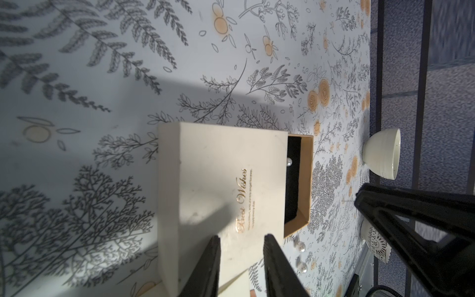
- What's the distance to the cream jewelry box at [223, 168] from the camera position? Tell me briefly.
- I'd say 0.096 m.
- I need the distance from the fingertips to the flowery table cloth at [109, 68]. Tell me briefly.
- Something like 0.113 m.
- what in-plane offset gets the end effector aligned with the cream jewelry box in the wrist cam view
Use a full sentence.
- 0.009 m to the left and 0.035 m up should do it.
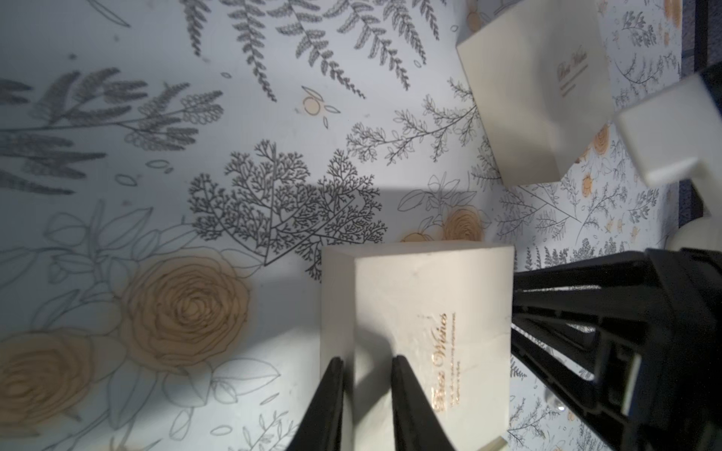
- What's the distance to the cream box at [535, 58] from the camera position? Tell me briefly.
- I'd say 0.132 m.
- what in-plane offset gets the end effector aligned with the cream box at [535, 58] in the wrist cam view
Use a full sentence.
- 0.090 m to the right and 0.100 m up should do it.
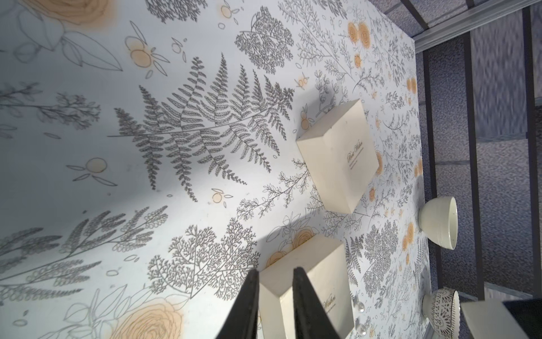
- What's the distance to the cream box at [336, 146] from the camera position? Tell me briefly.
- I'd say 0.194 m.
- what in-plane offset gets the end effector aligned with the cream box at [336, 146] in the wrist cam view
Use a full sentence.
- 0.065 m to the right and 0.019 m up should do it.
